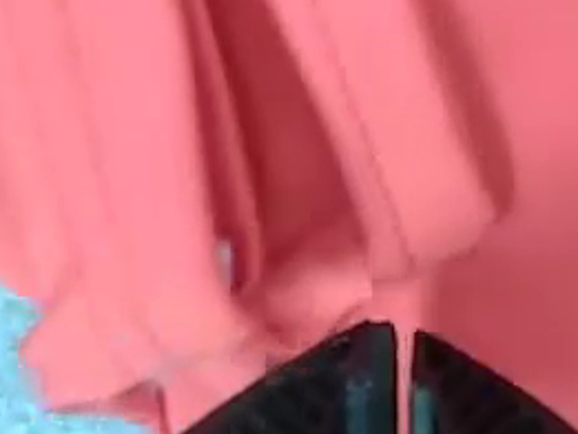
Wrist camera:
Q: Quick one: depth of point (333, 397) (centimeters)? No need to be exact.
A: It's about 12 cm away.
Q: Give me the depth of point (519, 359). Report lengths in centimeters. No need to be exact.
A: I'd say 13 cm.
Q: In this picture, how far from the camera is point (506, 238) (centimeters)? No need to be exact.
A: Somewhere near 12 cm.
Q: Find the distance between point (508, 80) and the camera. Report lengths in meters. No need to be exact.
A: Roughly 0.11 m.
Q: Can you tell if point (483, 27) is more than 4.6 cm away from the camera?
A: Yep.
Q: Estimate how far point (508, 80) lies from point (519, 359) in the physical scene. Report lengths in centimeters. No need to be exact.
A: ~4 cm
